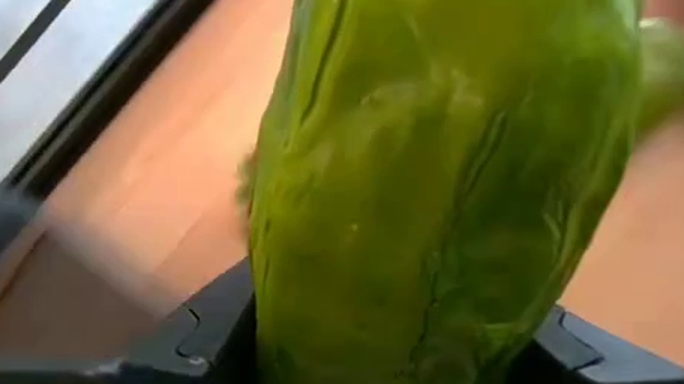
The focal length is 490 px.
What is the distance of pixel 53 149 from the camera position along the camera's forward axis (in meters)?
0.298

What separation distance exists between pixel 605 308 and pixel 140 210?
257 mm

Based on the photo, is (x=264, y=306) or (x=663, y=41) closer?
(x=264, y=306)

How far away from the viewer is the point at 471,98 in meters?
0.052

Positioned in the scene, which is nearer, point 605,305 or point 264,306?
point 264,306

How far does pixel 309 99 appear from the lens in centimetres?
5.7

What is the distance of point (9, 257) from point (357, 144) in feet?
1.018

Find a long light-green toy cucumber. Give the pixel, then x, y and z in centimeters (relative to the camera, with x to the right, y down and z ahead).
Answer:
[449,183], at (1.2, -0.1, 5.5)

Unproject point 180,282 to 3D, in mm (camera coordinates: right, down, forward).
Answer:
(-94, 53, 275)

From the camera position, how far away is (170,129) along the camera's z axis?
301 mm

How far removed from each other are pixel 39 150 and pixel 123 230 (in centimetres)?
7.8

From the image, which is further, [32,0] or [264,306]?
[32,0]

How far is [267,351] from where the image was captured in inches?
2.69

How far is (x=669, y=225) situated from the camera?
0.789ft

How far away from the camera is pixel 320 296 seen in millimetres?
61

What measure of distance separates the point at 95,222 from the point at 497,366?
0.940 feet

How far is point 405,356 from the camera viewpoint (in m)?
0.063

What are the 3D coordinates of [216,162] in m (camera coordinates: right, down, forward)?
(-0.077, -0.018, 0.290)
